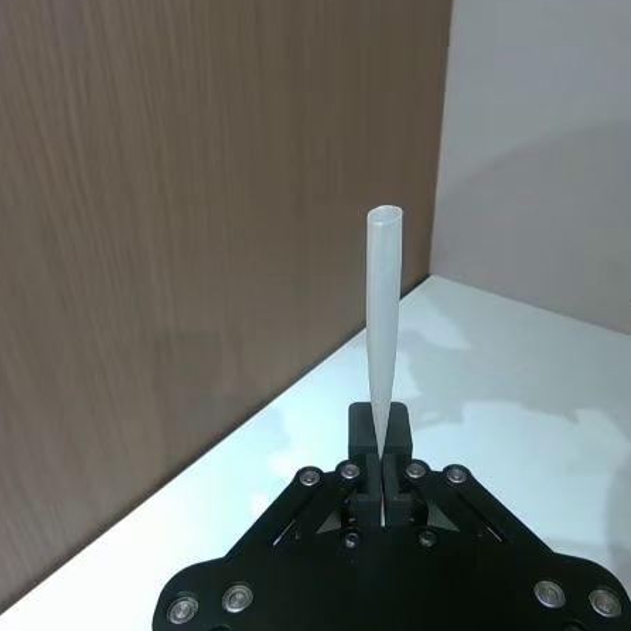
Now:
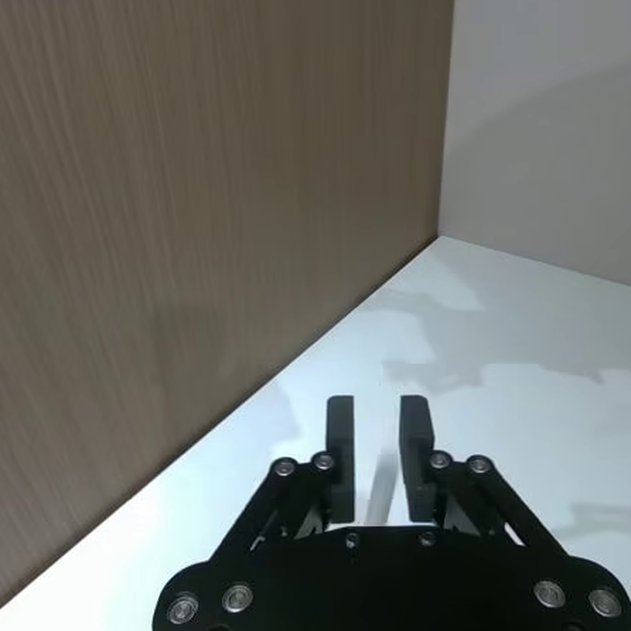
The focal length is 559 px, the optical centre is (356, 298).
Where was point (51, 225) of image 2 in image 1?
[64, 263]
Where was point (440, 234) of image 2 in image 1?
[432, 272]
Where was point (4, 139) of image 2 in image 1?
[28, 188]
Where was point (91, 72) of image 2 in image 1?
[107, 129]
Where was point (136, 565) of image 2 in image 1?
[125, 583]
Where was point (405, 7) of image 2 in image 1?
[399, 65]
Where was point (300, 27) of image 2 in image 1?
[300, 85]
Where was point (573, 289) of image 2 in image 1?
[556, 330]
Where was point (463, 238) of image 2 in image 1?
[454, 278]
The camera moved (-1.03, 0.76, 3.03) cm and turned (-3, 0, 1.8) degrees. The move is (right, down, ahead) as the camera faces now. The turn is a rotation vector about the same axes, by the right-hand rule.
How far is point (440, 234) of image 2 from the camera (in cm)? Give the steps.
In image 1: (432, 272)
Lens distortion: small
Corrected for the turn = (432, 272) rotated by (3, 0, -1.8) degrees = (431, 240)
Parallax in x = 431 − 440 = -9 px, too small to triangulate
Estimated depth ≈ 77.7 cm
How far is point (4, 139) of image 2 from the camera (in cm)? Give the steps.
In image 1: (28, 188)
Lens distortion: small
Corrected for the turn = (28, 188) rotated by (3, 0, -1.8) degrees = (20, 168)
Parallax in y = 168 − 139 = 29 px
Pixels from centre = 168 − 298 = -130 px
Depth = (focal length × move down − pixels from centre × move ahead) ÷ parallax = (559 × 0.76 − (-130) × 3.03) ÷ 29 = (424.84 − (-393.9)) ÷ 29 = 818.74 ÷ 29 = 28.2 cm
